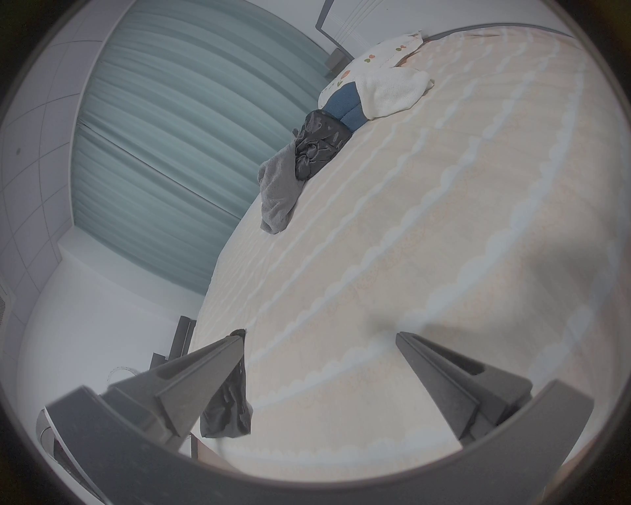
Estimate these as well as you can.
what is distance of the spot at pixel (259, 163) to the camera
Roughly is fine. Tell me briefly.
It's 138 cm away.
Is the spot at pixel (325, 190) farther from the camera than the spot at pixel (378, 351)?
Yes.
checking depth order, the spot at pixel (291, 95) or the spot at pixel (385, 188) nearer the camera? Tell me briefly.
Looks like the spot at pixel (385, 188).
